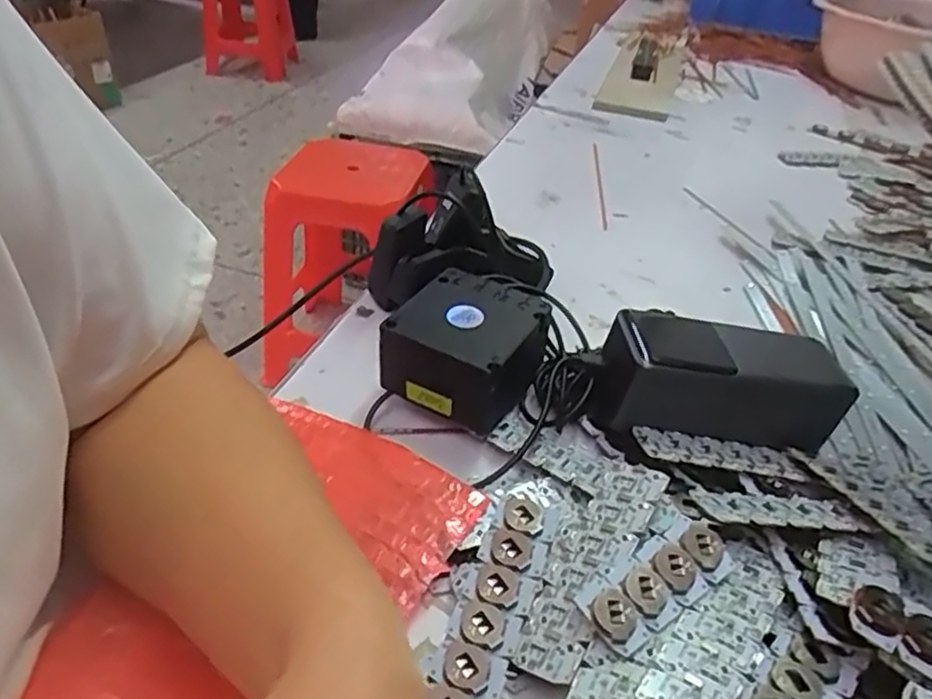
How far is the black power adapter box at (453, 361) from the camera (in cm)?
39.2
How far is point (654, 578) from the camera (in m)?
0.28
